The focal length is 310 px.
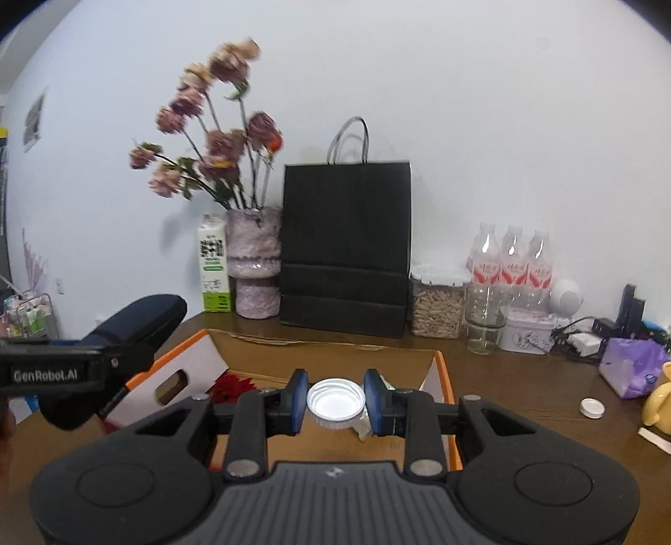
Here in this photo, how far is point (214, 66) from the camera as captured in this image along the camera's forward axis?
1.144 feet

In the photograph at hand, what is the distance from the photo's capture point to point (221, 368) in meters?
0.437

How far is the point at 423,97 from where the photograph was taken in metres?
0.546

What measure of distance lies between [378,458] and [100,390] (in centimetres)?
26.5

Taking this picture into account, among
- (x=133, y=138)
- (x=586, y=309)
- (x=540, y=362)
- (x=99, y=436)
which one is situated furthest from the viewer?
(x=133, y=138)

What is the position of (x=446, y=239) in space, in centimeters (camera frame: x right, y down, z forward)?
(23.6, -13.6, 62.9)

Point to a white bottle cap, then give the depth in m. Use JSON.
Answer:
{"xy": [335, 398], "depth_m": 0.123}

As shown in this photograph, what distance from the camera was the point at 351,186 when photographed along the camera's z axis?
54.8cm

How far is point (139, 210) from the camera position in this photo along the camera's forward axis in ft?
2.763

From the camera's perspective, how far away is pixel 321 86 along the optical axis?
0.595m

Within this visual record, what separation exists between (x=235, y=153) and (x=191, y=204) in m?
0.349

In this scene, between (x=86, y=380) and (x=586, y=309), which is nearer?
(x=86, y=380)

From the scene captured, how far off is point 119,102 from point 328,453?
125.8 cm

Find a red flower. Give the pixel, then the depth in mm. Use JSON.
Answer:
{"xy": [230, 384], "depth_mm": 381}

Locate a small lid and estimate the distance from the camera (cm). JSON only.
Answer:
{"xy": [591, 406], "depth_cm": 31.4}

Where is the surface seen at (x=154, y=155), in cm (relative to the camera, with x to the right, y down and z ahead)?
(-41.4, -33.7, 56.6)

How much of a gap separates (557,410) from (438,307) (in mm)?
293

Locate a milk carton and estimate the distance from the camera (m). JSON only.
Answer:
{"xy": [214, 268], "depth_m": 0.693}

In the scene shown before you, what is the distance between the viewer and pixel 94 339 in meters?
0.166

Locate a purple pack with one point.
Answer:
(633,364)

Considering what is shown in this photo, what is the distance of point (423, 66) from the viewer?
0.520 m

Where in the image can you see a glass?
(482, 327)

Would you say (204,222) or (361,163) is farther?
(204,222)
